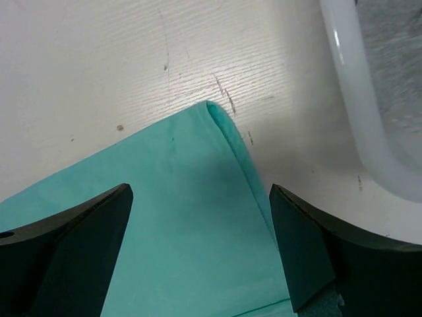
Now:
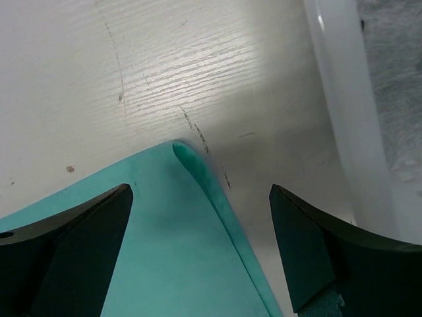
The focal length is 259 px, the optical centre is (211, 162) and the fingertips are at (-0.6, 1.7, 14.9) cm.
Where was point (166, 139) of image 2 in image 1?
[201, 100]
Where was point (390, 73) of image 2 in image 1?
[385, 37]
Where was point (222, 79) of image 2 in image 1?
[249, 51]
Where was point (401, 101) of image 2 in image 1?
[395, 58]
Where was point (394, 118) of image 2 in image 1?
[390, 74]
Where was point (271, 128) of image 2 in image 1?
[288, 92]
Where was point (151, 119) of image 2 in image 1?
[189, 85]
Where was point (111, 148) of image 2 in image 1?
[155, 110]
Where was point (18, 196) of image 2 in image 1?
[75, 151]
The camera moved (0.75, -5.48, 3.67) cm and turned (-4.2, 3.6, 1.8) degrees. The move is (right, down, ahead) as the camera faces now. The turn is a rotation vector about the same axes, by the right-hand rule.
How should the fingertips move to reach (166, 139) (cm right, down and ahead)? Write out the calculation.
In image 1: (201, 100)
Lens distortion: small
With the camera's turn undone = (201, 100) rotated by (4.2, -3.6, -1.8) degrees = (182, 80)
Shift in y = 80 - 139 = -59 px
Pixels from centre = 80 - 162 = -82 px
Depth = (focal length * move down - pixels from centre * move ahead) / shift = (259 * (-5.48) - (-82) * 3.67) / (-59) = (-1419.32 - (-300.94)) / (-59) = -1118.38 / (-59) = 19.0 cm
Right of the camera = (x - centre x) * depth / focal length = (166 - 211) * 19.0 / 259 = -3.3 cm
Down from the camera = (y - centre y) * depth / focal length = (139 - 162) * 19.0 / 259 = -1.7 cm
Offset = (right, down, depth) - fingertips = (-3.3, -1.7, 19.0) - (-0.6, 1.7, 14.9) = (-2.7, -3.4, 4.1) cm
Between the fingers? no
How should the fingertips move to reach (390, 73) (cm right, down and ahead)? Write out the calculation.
In image 1: (385, 37)
Lens distortion: small
With the camera's turn undone = (385, 37) rotated by (4.2, -3.6, -1.8) degrees = (364, 13)
Shift in y = 13 - 73 = -60 px
Pixels from centre = 13 - 162 = -149 px
Depth = (focal length * move down - pixels from centre * move ahead) / shift = (259 * (-5.48) - (-149) * 3.67) / (-60) = (-1419.32 - (-546.83)) / (-60) = -872.49 / (-60) = 14.5 cm
Right of the camera ~ 10.2 cm
Down from the camera ~ -5.1 cm
Offset = (right, down, depth) - fingertips = (10.2, -5.1, 14.5) - (-0.6, 1.7, 14.9) = (10.8, -6.8, -0.4) cm
Between the fingers? no
